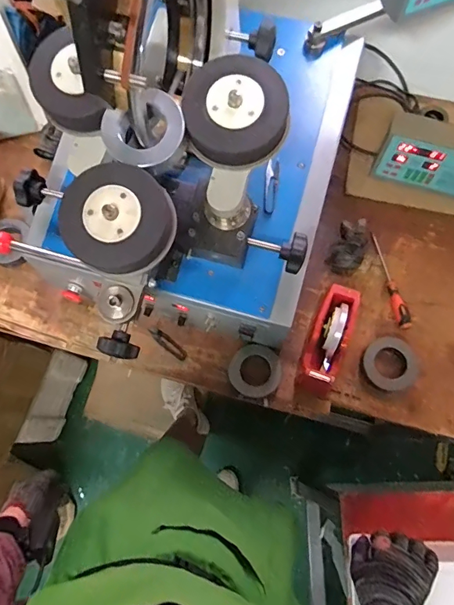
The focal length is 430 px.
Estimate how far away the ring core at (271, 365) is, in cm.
85.6
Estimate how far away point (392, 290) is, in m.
0.89
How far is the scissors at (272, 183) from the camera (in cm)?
74.7
